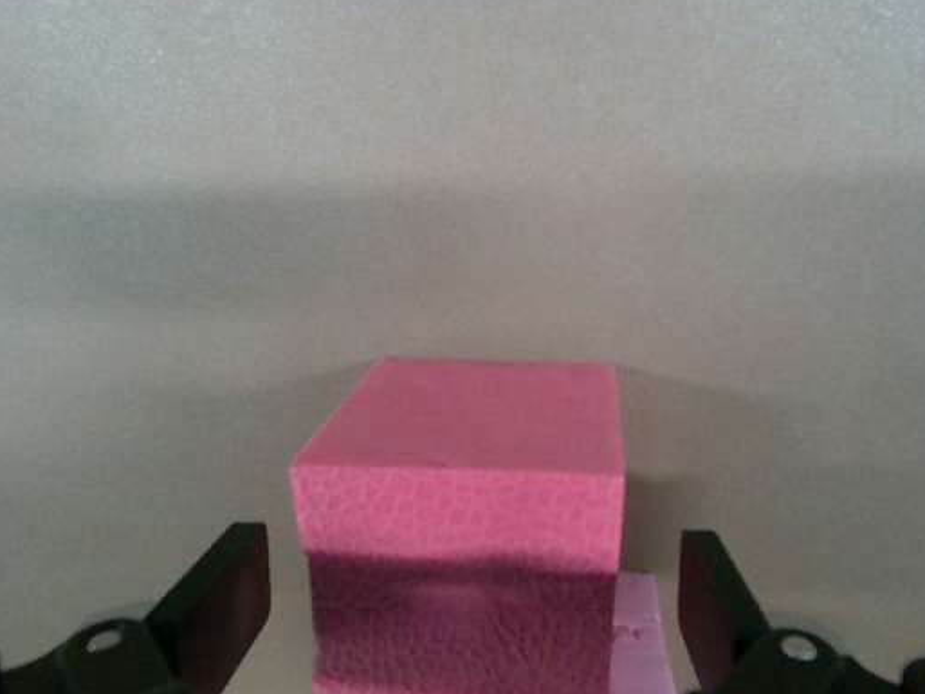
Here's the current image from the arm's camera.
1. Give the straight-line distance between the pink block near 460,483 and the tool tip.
51 millimeters
